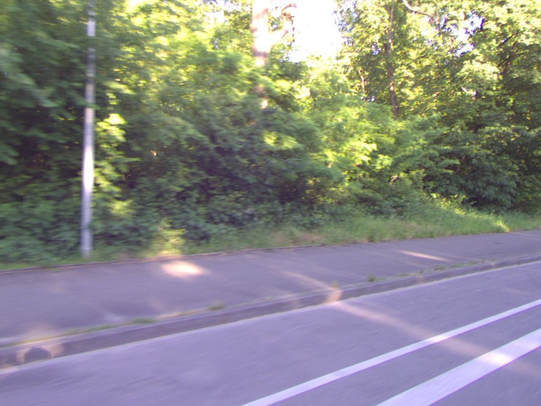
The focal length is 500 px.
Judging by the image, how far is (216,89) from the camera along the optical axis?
11218mm

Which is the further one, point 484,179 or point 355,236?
point 484,179

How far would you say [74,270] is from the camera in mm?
7871

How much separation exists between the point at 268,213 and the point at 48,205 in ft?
19.7

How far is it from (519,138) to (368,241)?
46.3ft

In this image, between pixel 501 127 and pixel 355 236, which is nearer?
pixel 355 236

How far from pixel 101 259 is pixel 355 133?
11.2m

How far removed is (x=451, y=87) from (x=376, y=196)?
11537mm

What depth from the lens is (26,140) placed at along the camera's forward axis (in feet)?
30.7

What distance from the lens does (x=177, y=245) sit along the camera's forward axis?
11.0 meters

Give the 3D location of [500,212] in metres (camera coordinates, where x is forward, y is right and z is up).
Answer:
(26.24, 10.97, -0.44)

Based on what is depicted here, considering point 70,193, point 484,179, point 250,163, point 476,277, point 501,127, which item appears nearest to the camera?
point 70,193

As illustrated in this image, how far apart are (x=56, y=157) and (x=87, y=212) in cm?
136

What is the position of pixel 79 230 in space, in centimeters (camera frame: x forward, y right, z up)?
(938, -375, -54)

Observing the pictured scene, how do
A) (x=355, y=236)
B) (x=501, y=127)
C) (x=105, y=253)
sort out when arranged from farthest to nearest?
(x=501, y=127), (x=355, y=236), (x=105, y=253)

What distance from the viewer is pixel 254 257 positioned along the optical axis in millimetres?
10538

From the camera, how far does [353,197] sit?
1876cm

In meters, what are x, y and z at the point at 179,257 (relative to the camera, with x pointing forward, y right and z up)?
(9.86, -1.82, -1.05)

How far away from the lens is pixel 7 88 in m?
7.44

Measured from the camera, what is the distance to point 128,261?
8980 millimetres

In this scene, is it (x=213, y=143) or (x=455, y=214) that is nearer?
(x=213, y=143)

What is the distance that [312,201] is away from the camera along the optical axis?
16.3m

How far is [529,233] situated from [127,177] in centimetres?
1572
